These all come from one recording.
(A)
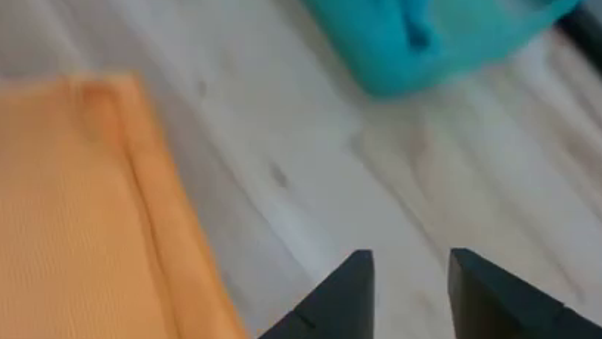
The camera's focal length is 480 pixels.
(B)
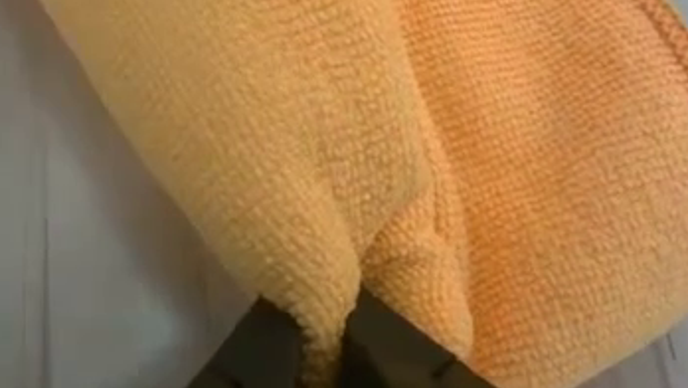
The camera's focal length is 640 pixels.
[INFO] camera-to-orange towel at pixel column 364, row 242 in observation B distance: 10.1 centimeters.
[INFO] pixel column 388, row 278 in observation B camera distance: 10.3 centimeters.
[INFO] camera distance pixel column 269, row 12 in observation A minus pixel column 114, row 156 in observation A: 6.8 centimeters.
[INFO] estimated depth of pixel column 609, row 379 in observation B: 12.2 centimeters.
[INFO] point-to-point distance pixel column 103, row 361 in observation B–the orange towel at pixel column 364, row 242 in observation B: 4.3 centimeters.
